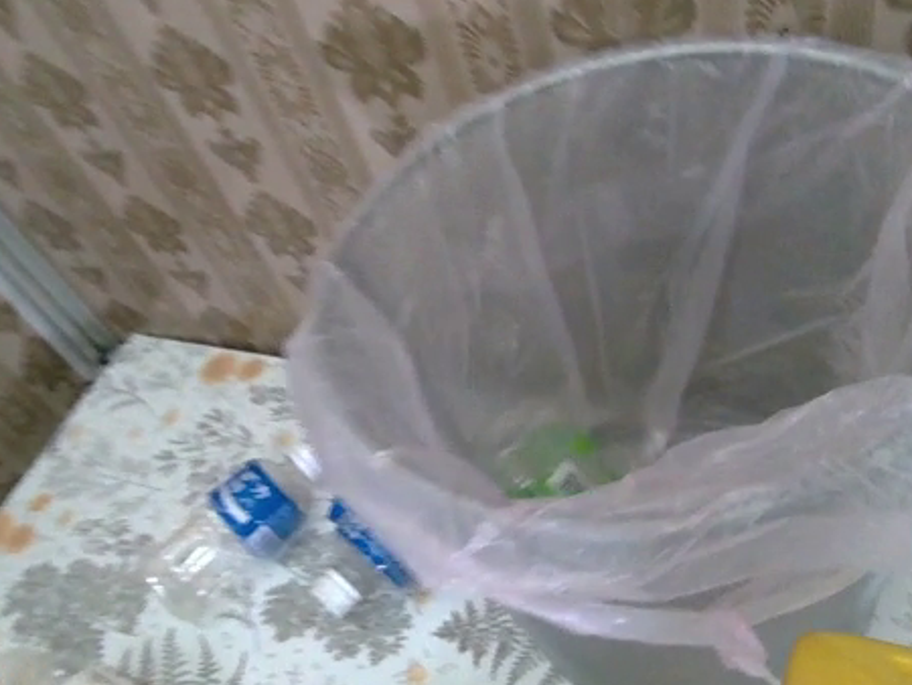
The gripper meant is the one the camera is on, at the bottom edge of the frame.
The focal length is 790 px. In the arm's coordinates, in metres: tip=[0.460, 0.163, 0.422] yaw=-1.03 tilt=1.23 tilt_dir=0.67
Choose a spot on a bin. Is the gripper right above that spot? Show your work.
Bin: pixel (396, 357)
Going straight down, the gripper lands: below the image
Error right in the image ~ -0.047 m
Error up in the image ~ 0.209 m
Image right, in the arm's axes = (cos(yaw), sin(yaw)) = (cos(-1.03), sin(-1.03)) = (0.515, -0.857)
Image up, in the arm's axes = (-sin(yaw), cos(yaw)) = (0.857, 0.515)
Move = error right * image right + error up * image up = -0.047 * (0.515, -0.857) + 0.209 * (0.857, 0.515) = (0.155, 0.148) m
Goal = tip + move = (0.460, 0.163) + (0.155, 0.148) = (0.615, 0.311) m
Distance to move = sqrt(0.155**2 + 0.148**2) = 0.214 m
Lined up (within 0.02 m)? 0.214 >= 0.02, so no
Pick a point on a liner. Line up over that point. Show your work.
Liner: pixel (700, 540)
Going straight down, the gripper lands: below the image
Error right in the image ~ 0.049 m
Error up in the image ~ 0.079 m
Image right, in the arm's axes = (cos(yaw), sin(yaw)) = (cos(-1.03), sin(-1.03)) = (0.515, -0.857)
Image up, in the arm's axes = (-sin(yaw), cos(yaw)) = (0.857, 0.515)
Move = error right * image right + error up * image up = 0.049 * (0.515, -0.857) + 0.079 * (0.857, 0.515) = (0.093, -0.001) m
Goal = tip + move = (0.460, 0.163) + (0.093, -0.001) = (0.553, 0.162) m
Distance to move = sqrt(0.093**2 + (-0.001)**2) = 0.093 m
Lined up to begin with (within 0.02 m)? 0.093 >= 0.02, so no
